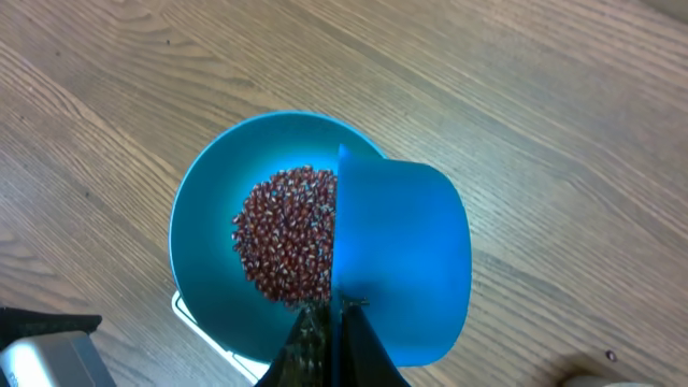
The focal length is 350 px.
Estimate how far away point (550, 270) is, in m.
0.298
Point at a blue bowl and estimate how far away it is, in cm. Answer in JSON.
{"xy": [283, 140], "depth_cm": 26.2}
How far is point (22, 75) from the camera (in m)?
0.393
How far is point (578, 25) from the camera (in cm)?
31.3
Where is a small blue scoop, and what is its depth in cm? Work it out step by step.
Position in the image: (402, 241)
Endpoints: (334, 254), (469, 261)
Apparent span = sqrt((469 - 334)^2 + (261 - 254)^2) = 135 px
True span: about 4.1 cm
Distance = focal length * true span / apparent span = 350 * 4.1 / 135 = 10.6 cm
